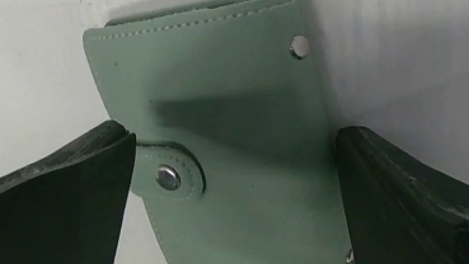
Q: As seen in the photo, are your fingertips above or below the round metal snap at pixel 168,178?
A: Above.
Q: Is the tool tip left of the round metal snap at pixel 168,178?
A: No.
